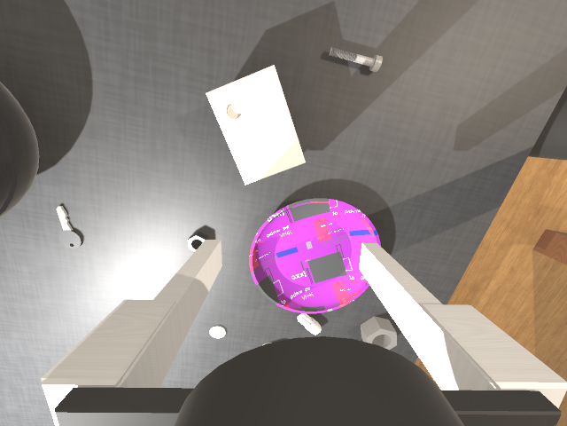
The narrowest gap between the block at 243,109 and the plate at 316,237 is 3.7 cm.
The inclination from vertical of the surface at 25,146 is 19 deg.
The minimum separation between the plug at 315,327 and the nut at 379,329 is 5.4 cm.
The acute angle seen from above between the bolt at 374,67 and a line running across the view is 12 deg.
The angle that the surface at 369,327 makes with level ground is 90 deg.
